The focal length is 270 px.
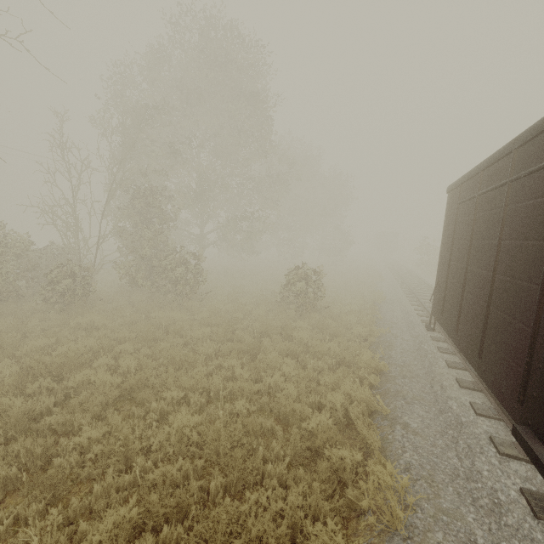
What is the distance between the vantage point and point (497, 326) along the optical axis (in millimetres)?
3965

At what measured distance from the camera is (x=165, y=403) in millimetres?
5617

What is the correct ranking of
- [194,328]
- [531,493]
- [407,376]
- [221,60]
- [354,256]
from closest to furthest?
1. [531,493]
2. [407,376]
3. [194,328]
4. [221,60]
5. [354,256]

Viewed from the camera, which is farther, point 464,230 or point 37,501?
point 464,230

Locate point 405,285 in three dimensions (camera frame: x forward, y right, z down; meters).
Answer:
(20.39, 9.97, 0.99)

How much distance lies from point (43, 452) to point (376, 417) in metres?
5.89

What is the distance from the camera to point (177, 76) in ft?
63.6

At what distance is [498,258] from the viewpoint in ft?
13.6

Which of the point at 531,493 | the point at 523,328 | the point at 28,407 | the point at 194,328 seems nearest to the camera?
the point at 523,328

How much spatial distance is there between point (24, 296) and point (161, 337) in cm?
743

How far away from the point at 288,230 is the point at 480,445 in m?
25.8

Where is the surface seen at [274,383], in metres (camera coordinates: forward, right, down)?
(6.57, 0.05, 2.70)

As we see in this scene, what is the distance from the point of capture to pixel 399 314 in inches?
501

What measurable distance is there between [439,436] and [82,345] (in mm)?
8818

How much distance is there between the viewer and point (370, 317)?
1175cm

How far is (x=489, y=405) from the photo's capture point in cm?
557

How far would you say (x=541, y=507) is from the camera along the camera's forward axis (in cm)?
337

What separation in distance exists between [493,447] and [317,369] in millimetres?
3989

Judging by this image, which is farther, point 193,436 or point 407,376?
point 407,376

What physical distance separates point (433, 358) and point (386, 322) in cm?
367

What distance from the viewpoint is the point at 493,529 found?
322 centimetres

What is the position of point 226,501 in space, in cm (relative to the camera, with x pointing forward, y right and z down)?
(373, -62, 316)
